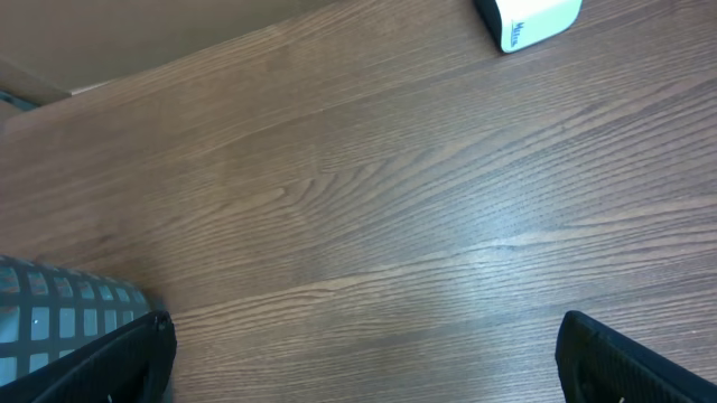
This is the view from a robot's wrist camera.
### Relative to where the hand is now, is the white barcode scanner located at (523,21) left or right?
That's right.

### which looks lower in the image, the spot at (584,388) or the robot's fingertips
In the image, the spot at (584,388) appears lower than the robot's fingertips.

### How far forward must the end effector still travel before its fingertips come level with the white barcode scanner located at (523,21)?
The white barcode scanner located at (523,21): 36.7 cm.

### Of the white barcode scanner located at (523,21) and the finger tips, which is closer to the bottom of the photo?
The finger tips are closer to the bottom edge than the white barcode scanner located at (523,21).

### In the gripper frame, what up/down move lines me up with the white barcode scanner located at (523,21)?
Move the gripper 7.6 cm up.

